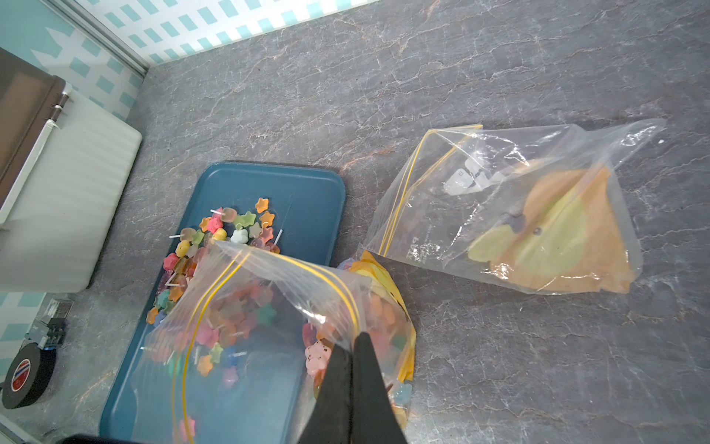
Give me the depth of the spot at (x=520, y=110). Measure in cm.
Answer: The spot at (x=520, y=110) sits about 28.6 centimetres away.
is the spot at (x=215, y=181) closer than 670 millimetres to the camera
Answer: yes
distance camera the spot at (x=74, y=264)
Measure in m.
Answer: 0.423 metres or so.
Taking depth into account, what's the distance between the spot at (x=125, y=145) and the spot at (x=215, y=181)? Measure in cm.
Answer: About 26.1 centimetres, straight-line.
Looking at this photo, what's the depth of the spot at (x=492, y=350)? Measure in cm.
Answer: About 22.4 centimetres from the camera.
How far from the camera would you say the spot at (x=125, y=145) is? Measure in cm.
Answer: That's 50.3 centimetres.
